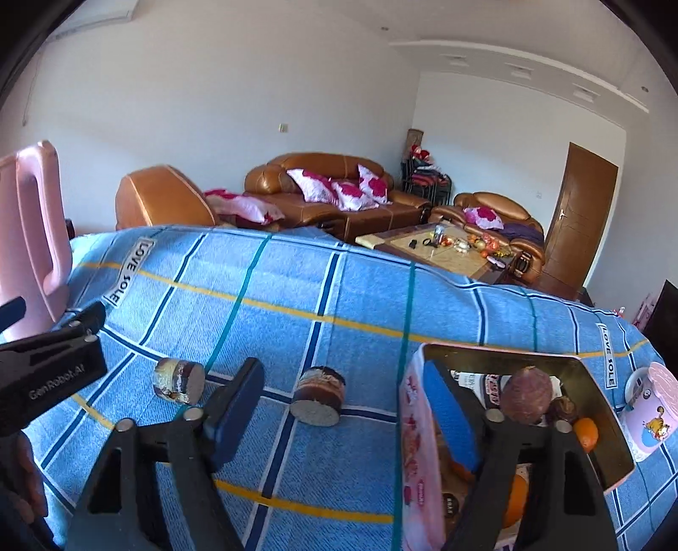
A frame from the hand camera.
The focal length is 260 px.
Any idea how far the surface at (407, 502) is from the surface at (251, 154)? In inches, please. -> My estimate is 103 inches.
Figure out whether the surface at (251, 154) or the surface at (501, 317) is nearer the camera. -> Going with the surface at (501, 317).
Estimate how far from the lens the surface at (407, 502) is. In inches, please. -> Estimated at 4 inches.
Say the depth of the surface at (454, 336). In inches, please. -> Close to 9 inches.
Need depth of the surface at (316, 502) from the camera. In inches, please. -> It's roughly 4 inches from the lens.
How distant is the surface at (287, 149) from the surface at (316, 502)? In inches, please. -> Around 111 inches, point to point.
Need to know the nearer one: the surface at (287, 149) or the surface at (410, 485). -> That's the surface at (410, 485).
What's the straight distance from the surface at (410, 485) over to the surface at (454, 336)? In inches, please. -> Just about 6 inches.
